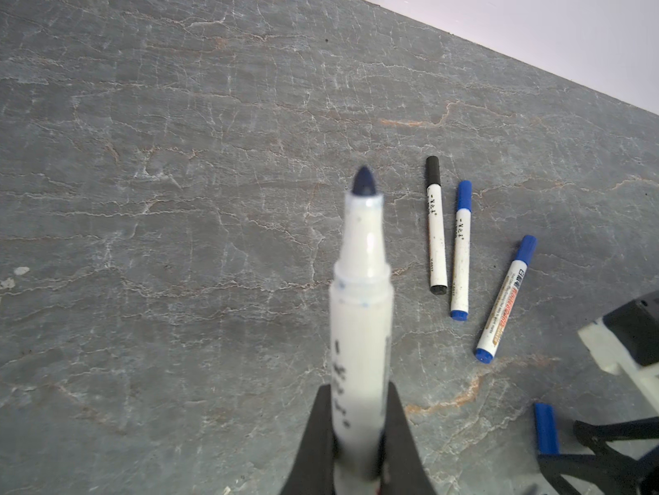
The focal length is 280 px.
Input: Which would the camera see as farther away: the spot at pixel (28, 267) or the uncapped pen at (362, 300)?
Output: The spot at pixel (28, 267)
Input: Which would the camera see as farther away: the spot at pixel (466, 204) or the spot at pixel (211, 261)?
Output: The spot at pixel (466, 204)
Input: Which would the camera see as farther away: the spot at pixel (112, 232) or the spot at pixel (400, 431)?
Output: The spot at pixel (112, 232)
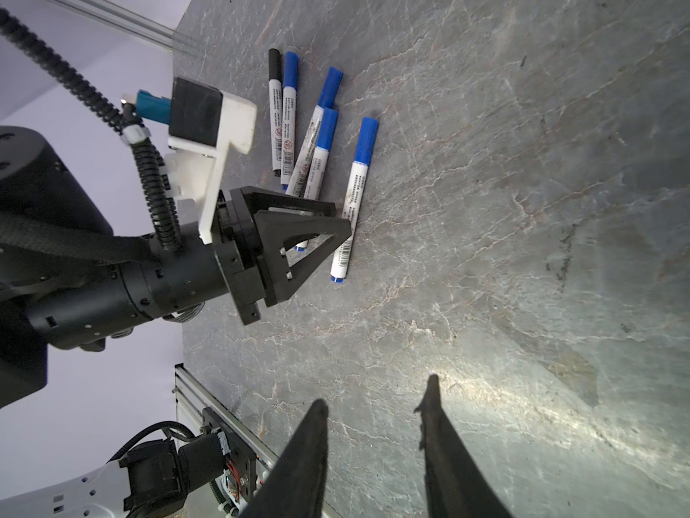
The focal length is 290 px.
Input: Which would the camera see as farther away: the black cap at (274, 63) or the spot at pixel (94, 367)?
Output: The spot at pixel (94, 367)
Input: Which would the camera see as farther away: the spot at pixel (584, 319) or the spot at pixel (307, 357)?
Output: The spot at pixel (307, 357)
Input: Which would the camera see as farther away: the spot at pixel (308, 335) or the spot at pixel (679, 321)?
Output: The spot at pixel (308, 335)
